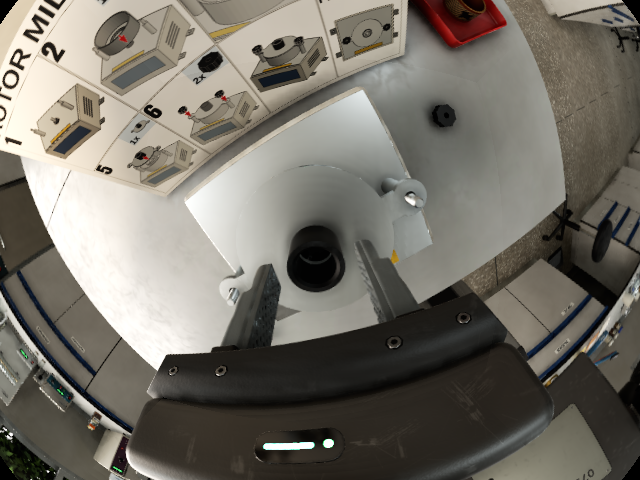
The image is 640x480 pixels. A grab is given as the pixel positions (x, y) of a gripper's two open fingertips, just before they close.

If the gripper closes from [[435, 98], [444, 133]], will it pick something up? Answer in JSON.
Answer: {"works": true}

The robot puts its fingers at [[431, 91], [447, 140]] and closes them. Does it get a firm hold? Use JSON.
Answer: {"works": true}

